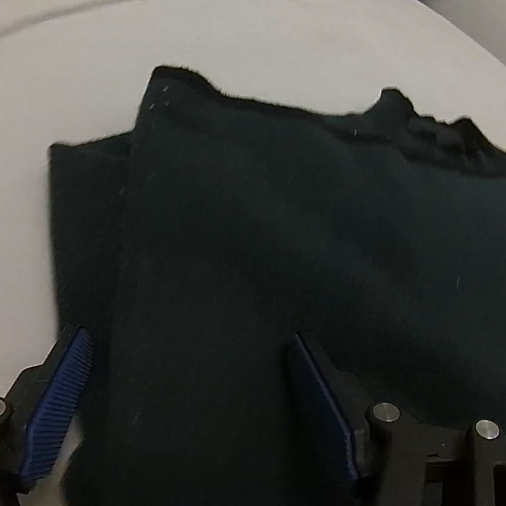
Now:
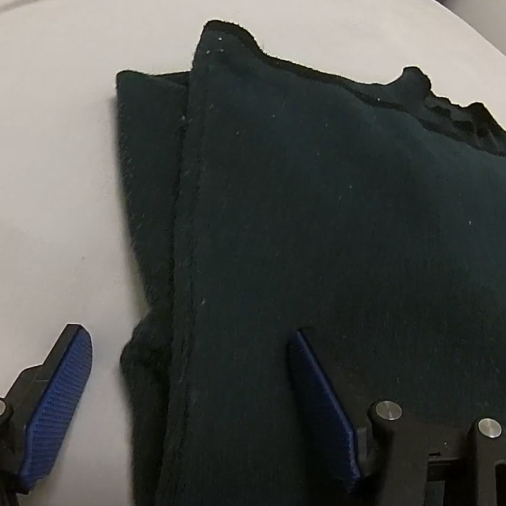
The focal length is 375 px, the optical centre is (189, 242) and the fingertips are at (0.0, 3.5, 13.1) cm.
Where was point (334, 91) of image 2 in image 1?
[304, 129]
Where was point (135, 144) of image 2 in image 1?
[67, 236]
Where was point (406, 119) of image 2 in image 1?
[386, 153]
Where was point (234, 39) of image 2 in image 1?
[183, 87]
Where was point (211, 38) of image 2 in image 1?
[156, 89]
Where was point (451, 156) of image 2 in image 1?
[436, 193]
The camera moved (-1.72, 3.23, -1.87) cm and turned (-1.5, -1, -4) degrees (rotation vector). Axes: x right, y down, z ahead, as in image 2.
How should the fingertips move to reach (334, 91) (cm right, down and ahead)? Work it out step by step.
In image 1: (304, 129)
Lens distortion: too large to triangulate
Estimated depth ~ 19.8 cm
Right of the camera ~ 8.6 cm
Down from the camera ~ -9.0 cm
From the fingertips = (right, down, depth) - fingertips = (8.6, -9.0, 19.8) - (0.0, 3.5, 13.1) = (8.6, -12.5, 6.7) cm
Is that point where the fingertips would close? no
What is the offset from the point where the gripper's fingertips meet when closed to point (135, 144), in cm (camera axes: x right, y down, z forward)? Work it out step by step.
In image 1: (67, 236)
Lens distortion: small
With the camera's turn undone = (67, 236) rotated by (1.5, 1, 4) degrees = (75, 218)
Parallax in y = 218 - 144 = 74 px
Pixels from centre = 218 - 242 = -24 px
Depth = (focal length * move down - pixels from centre * move ahead) / parallax = (375 * 3.23 - (-24) * (-1.87)) / 74 = (1211.25 - 44.88) / 74 = 1166.37 / 74 = 15.8 cm
Right of the camera = (x - centre x) * depth / focal length = (135 - 189) * 15.8 / 375 = -2.3 cm
Down from the camera = (y - centre y) * depth / focal length = (144 - 242) * 15.8 / 375 = -4.1 cm
From the fingertips = (right, down, depth) - fingertips = (-2.3, -4.1, 15.8) - (0.0, 3.5, 13.1) = (-2.3, -7.6, 2.7) cm
Is that point where the fingertips would close? no
